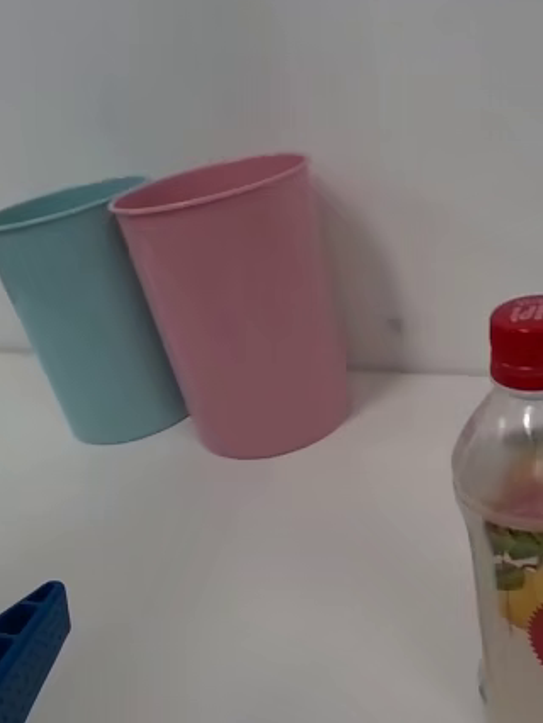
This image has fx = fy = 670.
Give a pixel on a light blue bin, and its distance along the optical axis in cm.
(75, 313), 59 cm
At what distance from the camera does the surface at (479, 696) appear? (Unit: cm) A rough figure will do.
Approximately 32 cm
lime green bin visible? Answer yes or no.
No
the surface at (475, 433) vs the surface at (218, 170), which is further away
The surface at (218, 170)
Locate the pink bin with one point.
(240, 306)
